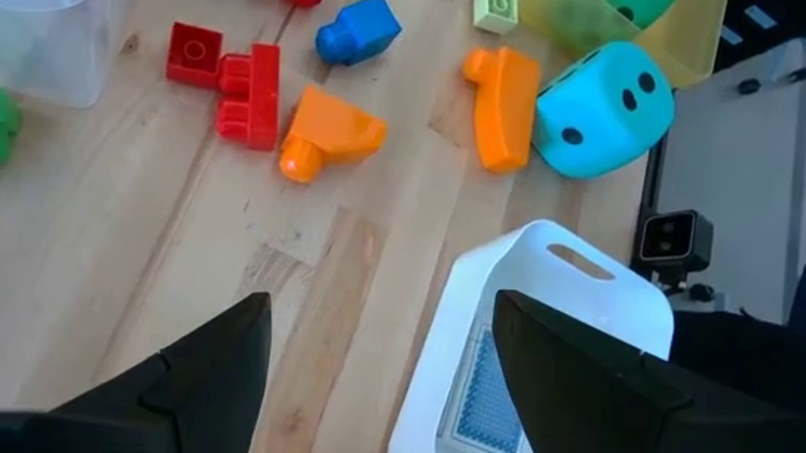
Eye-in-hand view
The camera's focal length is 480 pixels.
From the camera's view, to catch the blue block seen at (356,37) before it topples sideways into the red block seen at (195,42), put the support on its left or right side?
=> Left.
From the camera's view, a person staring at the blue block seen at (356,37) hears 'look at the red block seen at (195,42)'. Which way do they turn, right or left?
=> Left.
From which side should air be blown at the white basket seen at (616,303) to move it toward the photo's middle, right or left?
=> Right.
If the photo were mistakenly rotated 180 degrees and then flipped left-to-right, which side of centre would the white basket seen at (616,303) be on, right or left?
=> Right.
